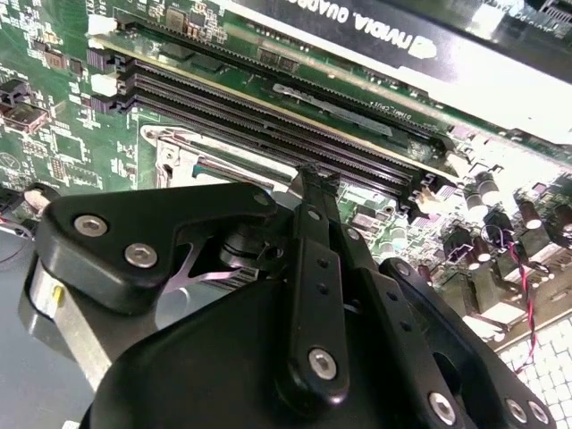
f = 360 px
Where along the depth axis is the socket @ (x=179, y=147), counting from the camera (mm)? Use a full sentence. The distance between the lens and the socket @ (x=179, y=147) is 171 mm.
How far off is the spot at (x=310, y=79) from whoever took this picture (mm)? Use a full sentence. The spot at (x=310, y=79) appears at a camera distance of 143 mm.
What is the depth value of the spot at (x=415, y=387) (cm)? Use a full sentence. In camera coordinates, the spot at (x=415, y=387) has a depth of 6.5 cm.
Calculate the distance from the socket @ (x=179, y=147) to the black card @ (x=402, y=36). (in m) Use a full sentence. The black card @ (x=402, y=36) lies at a distance from the socket @ (x=179, y=147) of about 0.129 m.
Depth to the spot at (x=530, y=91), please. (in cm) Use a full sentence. The spot at (x=530, y=91) has a depth from the camera of 6.6 cm.
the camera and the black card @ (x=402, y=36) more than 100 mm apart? No
